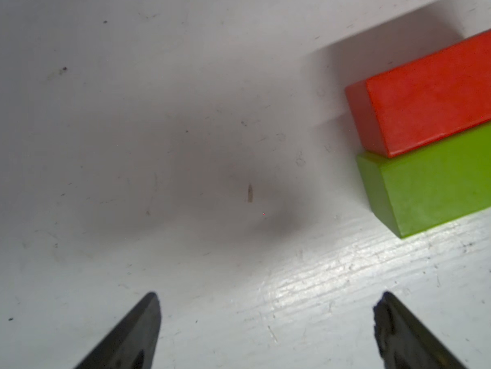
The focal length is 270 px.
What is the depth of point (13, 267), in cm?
14.0
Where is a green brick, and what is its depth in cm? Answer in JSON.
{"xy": [488, 164], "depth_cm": 10.1}
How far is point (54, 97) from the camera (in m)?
0.13
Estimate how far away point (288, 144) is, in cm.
13.0
